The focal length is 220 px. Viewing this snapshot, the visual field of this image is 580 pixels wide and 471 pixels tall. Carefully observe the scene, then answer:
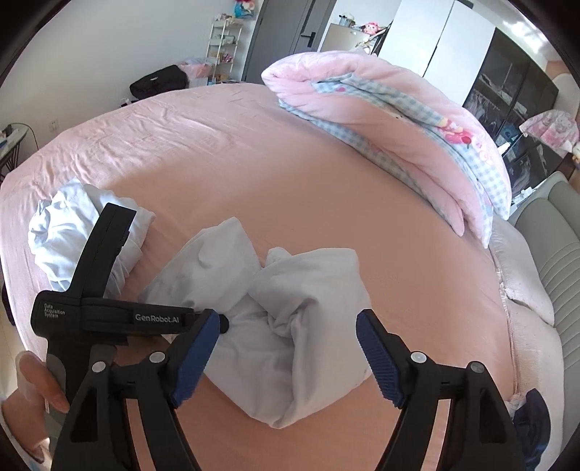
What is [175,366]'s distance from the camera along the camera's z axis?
6.8cm

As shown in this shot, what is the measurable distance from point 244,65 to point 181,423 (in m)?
3.09

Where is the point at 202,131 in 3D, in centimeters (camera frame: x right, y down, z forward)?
(-22.8, -31.7, 49.3)

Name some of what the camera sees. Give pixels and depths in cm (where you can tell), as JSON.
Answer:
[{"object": "pink bedsheet", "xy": [253, 174], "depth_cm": 41.9}, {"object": "white garment", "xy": [290, 319], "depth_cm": 17.4}, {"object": "dark garment", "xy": [533, 416]}, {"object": "grey-green sofa", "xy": [554, 261]}]

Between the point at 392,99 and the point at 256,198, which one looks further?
the point at 392,99

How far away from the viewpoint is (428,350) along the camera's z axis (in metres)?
0.27

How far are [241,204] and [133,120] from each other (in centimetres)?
53.4

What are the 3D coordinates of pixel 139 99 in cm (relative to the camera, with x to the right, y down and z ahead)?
(-123.1, -124.8, 119.3)

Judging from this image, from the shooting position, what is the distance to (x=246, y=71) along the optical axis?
2.09 m

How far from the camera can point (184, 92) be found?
0.70 m

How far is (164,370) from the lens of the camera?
65mm

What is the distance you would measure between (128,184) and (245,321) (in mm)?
325

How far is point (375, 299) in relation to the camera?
11.95 inches

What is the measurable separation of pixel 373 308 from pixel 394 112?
1.933 feet

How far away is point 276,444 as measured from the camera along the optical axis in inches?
6.11

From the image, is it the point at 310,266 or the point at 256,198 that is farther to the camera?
the point at 256,198

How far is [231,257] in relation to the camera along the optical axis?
21.6cm

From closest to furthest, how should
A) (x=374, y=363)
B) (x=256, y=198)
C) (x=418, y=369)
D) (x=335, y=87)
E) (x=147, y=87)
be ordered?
1. (x=418, y=369)
2. (x=374, y=363)
3. (x=256, y=198)
4. (x=335, y=87)
5. (x=147, y=87)
